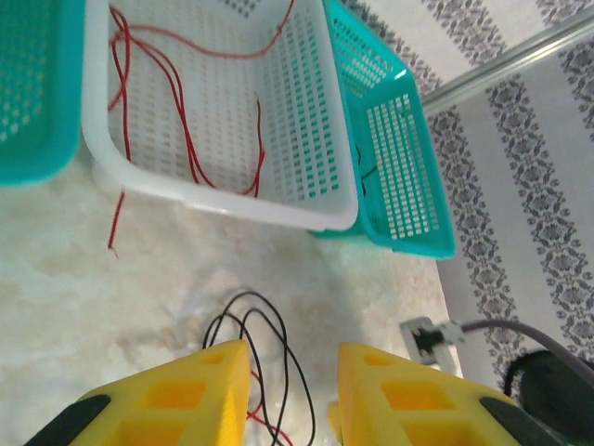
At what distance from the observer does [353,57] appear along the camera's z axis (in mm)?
587

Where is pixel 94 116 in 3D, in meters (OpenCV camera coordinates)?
(-0.110, -0.061, 0.202)

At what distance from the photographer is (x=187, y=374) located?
72mm

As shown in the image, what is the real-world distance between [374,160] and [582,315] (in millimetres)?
458

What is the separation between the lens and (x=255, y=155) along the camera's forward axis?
43.6cm

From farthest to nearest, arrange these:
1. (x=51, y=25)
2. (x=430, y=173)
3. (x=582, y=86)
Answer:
(x=582, y=86)
(x=430, y=173)
(x=51, y=25)

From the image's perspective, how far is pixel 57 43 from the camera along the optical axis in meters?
0.20

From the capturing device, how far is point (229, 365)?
0.08 m

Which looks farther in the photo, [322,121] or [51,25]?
[322,121]

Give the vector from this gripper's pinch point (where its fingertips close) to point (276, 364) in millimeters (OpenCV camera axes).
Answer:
(-16, 111, 287)

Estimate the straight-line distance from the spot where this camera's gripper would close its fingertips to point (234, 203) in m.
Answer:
0.18

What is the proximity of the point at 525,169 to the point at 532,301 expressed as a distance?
25.8 centimetres

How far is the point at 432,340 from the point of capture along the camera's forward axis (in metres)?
0.31

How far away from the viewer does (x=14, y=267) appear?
24.4 centimetres

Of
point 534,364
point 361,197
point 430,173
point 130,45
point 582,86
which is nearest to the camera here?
point 534,364

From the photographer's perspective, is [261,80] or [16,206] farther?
[261,80]

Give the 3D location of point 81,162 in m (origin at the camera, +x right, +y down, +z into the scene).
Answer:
(-0.170, -0.052, 0.294)

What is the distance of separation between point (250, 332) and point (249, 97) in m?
0.28

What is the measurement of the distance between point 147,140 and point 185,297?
5.83 inches

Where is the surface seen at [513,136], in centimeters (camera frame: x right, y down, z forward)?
(45.8, -18.4, 74.3)

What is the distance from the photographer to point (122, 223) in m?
0.31

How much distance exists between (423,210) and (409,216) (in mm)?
24

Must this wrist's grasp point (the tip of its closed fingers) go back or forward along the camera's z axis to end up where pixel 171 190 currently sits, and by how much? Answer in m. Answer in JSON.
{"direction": "forward", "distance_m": 0.132}

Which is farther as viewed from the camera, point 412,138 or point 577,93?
point 577,93

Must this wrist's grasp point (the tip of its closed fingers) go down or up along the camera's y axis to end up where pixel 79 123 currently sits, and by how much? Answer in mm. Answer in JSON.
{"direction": "up", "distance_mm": 90}

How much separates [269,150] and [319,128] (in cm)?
6.8

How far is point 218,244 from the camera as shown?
0.37 m
